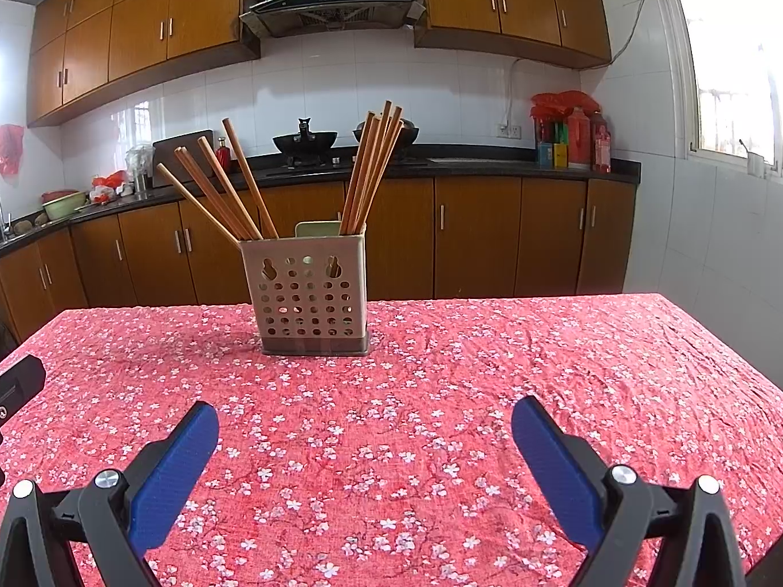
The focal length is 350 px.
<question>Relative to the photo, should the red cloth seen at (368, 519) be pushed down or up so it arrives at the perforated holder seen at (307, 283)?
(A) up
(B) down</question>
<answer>A</answer>
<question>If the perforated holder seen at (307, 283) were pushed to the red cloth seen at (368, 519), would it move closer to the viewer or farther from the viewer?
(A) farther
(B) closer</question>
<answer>B</answer>
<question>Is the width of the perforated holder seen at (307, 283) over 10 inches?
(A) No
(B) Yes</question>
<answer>A</answer>
